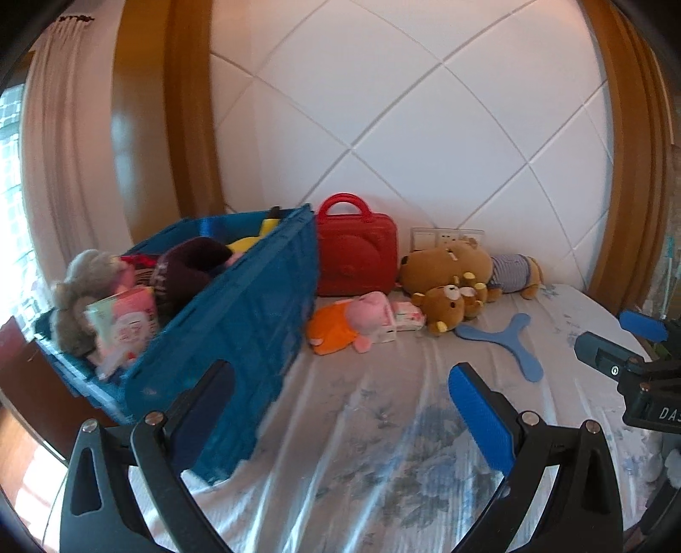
Is pixel [334, 416] nearer to the camera than pixel [373, 66], or the other way round?
Answer: pixel [334, 416]
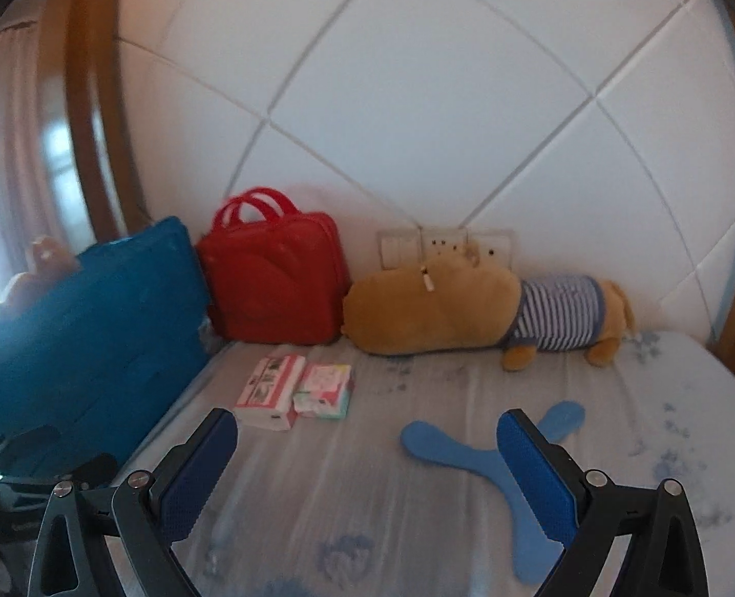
Is pixel [523, 297] nearer to the camera than pixel [363, 257], or the other way round?
Answer: pixel [523, 297]
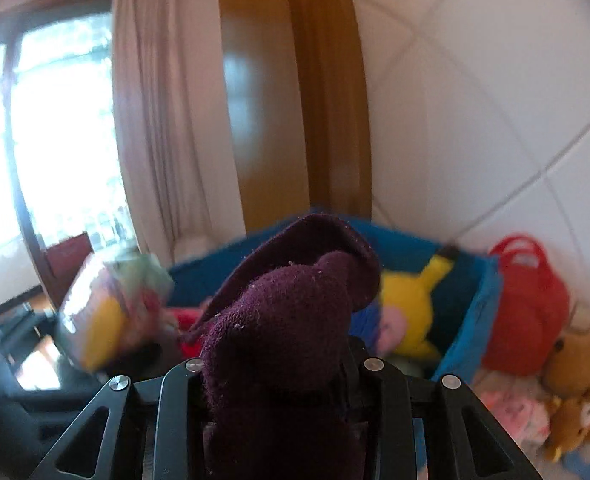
Is pixel [468, 271] nearer to the camera than pixel [388, 253], or the other way round?
Answer: pixel [468, 271]
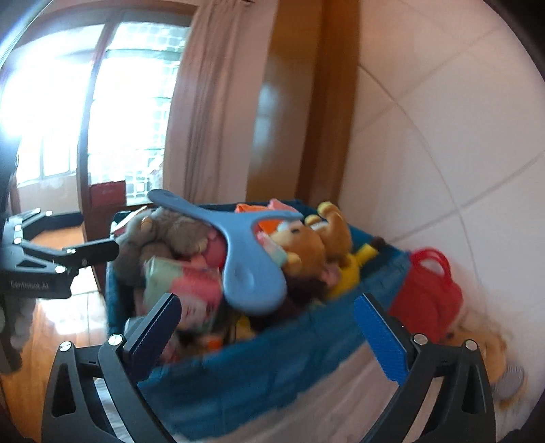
Is pixel [186, 279] nearer to the camera than pixel [196, 96], or the other way round?
Answer: pixel [186, 279]
